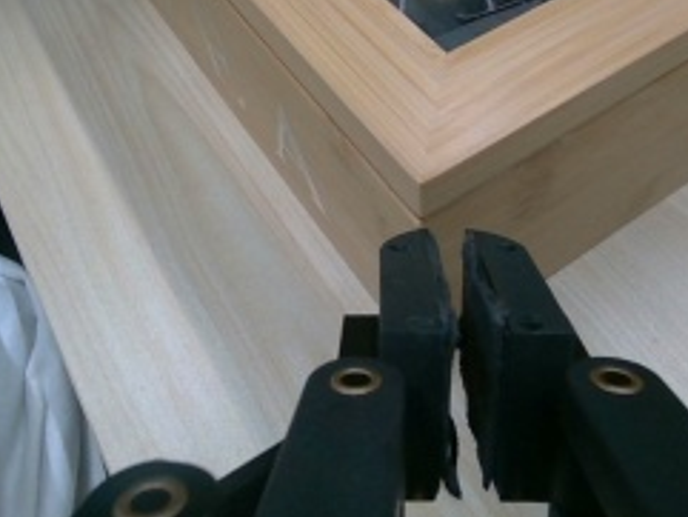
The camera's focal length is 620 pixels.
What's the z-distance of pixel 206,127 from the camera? about 0.239 metres
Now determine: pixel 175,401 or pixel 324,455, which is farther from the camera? pixel 175,401
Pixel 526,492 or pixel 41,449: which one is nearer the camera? pixel 526,492
